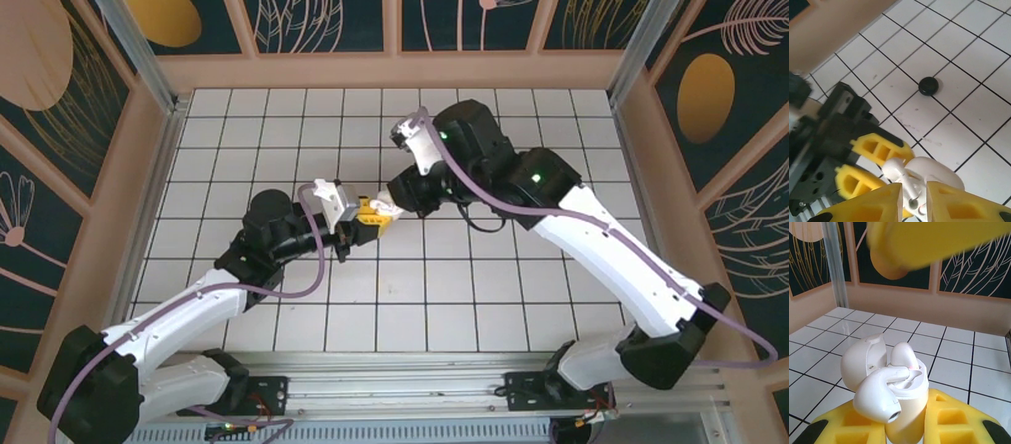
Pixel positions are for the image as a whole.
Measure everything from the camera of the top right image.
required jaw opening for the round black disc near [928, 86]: 4.8cm
